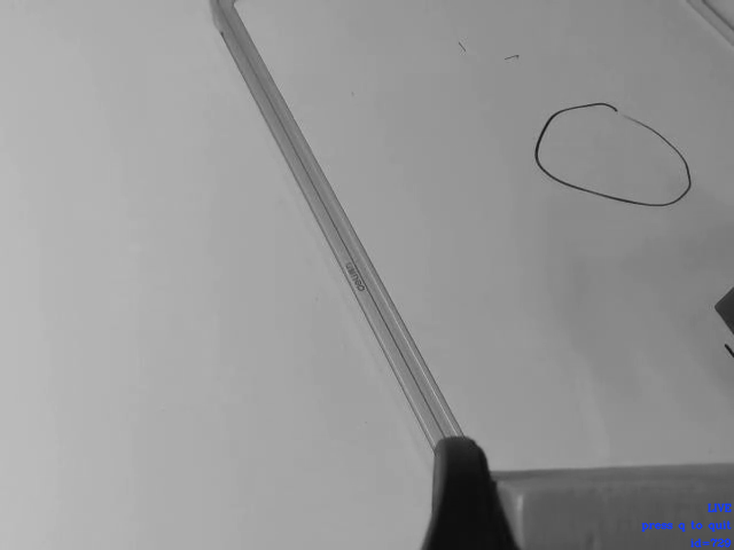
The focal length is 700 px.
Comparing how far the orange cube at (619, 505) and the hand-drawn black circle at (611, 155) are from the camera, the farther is the hand-drawn black circle.
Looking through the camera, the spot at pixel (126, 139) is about 49 centimeters away.
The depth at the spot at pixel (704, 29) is 58 centimeters.
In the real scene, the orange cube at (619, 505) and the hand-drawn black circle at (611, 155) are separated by 45 centimeters, point to point.
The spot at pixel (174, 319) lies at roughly 41 centimeters from the camera.
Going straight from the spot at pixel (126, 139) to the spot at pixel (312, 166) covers 13 centimeters.
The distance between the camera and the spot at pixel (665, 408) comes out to 40 centimeters.
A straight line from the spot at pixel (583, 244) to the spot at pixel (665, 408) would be 11 centimeters long.
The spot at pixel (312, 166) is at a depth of 48 centimeters.
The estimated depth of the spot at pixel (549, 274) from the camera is 44 centimeters.
